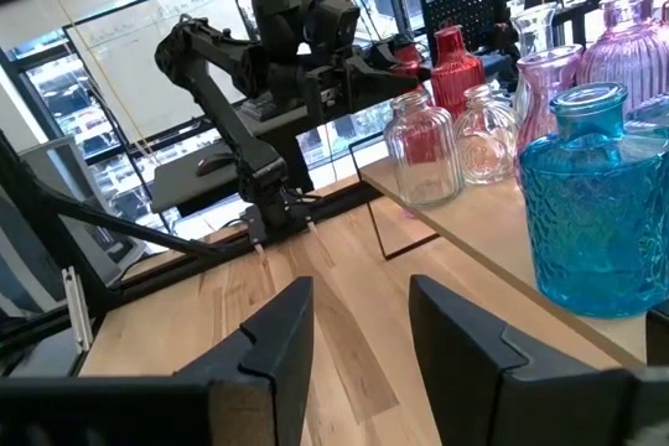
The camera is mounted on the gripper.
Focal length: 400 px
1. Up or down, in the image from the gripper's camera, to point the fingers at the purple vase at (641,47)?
Up.
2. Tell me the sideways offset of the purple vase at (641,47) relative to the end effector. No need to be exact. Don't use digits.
One hundred ninety millimetres right.
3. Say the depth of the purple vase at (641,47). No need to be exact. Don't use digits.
Two hundred fifty-five millimetres.
